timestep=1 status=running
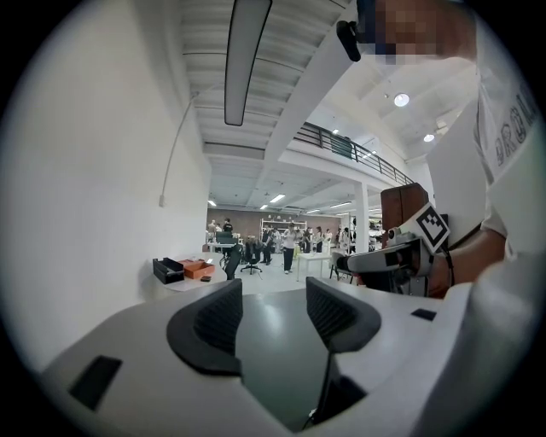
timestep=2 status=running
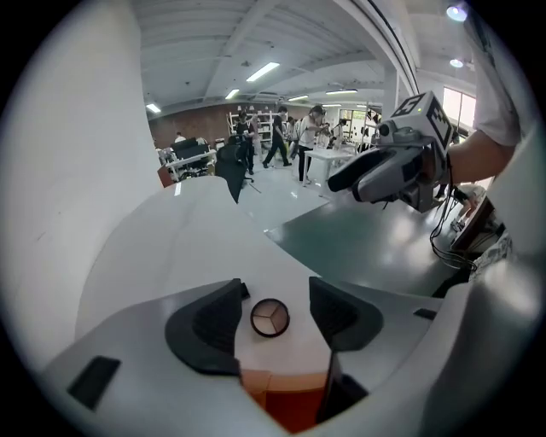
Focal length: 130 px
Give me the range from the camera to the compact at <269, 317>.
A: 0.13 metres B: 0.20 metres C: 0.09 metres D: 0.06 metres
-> A
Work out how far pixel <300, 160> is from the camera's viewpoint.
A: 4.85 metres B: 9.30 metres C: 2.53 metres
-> C
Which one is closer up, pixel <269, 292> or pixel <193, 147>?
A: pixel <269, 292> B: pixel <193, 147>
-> A
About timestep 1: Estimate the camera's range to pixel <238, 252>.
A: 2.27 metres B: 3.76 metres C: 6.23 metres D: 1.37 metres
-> A
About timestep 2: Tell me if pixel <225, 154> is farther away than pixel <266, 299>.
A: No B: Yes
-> B
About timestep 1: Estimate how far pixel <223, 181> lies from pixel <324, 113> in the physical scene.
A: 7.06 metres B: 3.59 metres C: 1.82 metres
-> B
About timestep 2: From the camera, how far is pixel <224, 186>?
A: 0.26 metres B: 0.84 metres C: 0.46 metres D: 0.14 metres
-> C
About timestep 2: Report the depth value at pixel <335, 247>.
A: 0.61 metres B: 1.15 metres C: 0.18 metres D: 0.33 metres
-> B
